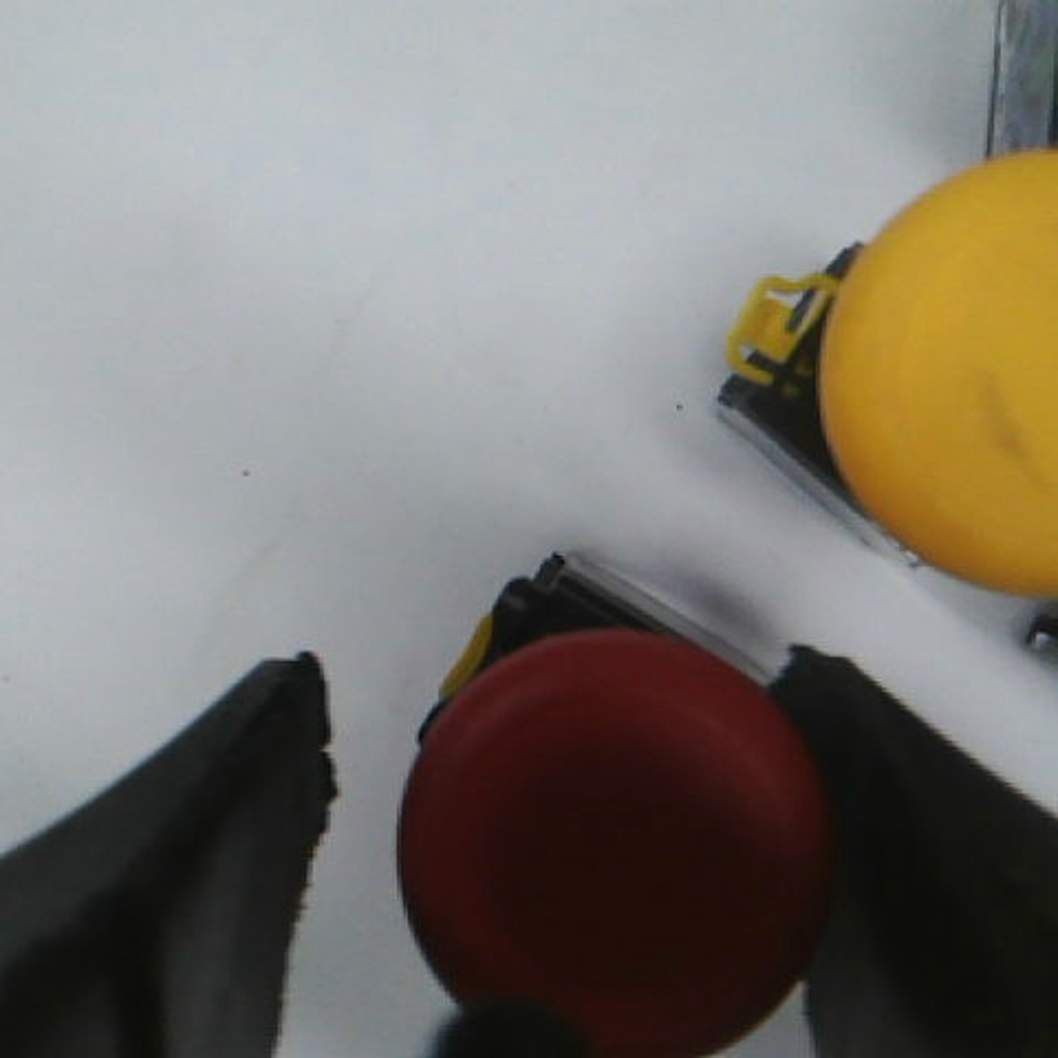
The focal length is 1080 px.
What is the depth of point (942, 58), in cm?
16.5
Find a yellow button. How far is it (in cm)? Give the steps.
Pixel: (1039, 358)
Edge pixels: (1035, 153), (1035, 594)
Size in the image = 594 - 153 = 441 px
Physical size ≈ 3.8 cm
Depth = focal length · physical size / size in the image = 1080 · 3.8 / 441 = 9.3 cm
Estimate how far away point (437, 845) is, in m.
0.095
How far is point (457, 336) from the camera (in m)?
0.169
